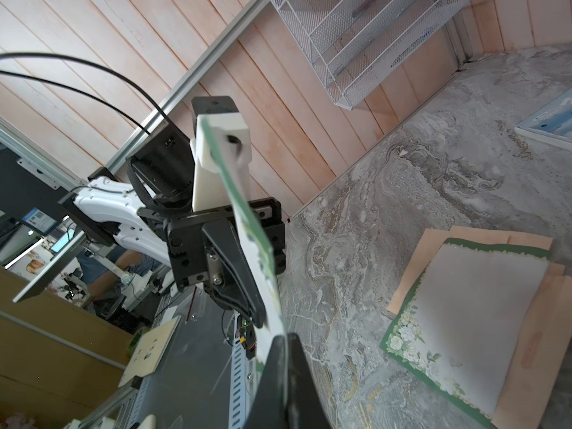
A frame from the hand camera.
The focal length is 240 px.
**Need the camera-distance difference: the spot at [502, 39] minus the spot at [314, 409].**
Approx. 495 mm.

